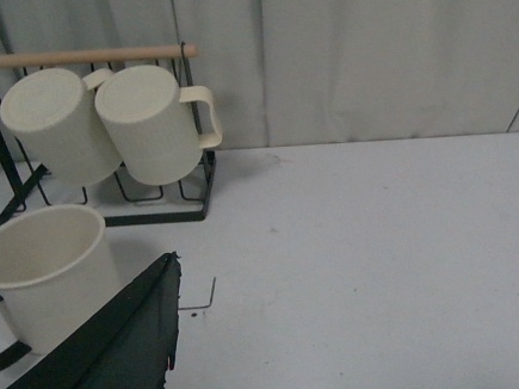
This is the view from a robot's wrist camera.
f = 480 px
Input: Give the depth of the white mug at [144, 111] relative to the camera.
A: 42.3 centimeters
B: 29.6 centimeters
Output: A: 42.3 centimeters
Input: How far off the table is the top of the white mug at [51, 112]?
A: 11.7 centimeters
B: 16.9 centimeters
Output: B: 16.9 centimeters
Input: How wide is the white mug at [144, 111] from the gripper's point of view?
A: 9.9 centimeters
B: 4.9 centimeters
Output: A: 9.9 centimeters
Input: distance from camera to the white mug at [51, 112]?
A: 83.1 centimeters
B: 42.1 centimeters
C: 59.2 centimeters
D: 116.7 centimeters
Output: B: 42.1 centimeters
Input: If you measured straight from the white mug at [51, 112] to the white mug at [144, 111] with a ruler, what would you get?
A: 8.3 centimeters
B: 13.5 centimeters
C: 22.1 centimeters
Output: A: 8.3 centimeters
